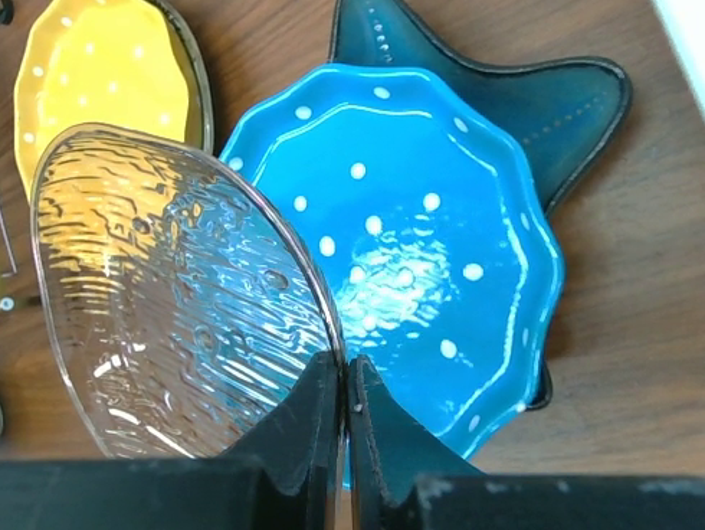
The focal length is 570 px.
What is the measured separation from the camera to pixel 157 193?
0.165 m

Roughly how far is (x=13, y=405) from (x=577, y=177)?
1.870ft

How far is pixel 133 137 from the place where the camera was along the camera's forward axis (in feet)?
0.525

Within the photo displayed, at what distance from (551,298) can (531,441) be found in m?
0.106

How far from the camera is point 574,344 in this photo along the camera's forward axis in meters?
0.274

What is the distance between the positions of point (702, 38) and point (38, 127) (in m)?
0.457

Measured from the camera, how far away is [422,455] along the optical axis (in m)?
0.081

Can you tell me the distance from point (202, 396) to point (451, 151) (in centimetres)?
14.3

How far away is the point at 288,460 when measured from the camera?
3.13 inches

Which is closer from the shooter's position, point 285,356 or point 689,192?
point 285,356

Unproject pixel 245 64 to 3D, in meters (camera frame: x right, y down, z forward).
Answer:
(-0.068, -0.127, 0.366)

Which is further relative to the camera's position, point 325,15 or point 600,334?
point 325,15

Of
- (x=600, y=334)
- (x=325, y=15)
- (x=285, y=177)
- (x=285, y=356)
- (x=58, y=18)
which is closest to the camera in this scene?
(x=285, y=356)

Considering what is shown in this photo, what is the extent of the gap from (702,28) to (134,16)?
1.167ft

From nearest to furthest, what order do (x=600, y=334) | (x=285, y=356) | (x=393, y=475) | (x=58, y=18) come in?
1. (x=393, y=475)
2. (x=285, y=356)
3. (x=600, y=334)
4. (x=58, y=18)

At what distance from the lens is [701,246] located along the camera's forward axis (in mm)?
244

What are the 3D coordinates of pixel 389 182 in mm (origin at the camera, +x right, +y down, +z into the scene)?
(17, -38, 263)

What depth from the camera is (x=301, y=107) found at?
0.280 metres

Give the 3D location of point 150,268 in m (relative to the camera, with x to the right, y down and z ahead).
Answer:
(-0.065, 0.001, 0.182)

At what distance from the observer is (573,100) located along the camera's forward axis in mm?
243

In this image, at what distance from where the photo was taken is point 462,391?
0.247 metres

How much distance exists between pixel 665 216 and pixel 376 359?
0.144 metres

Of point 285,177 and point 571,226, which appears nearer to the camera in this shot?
point 571,226
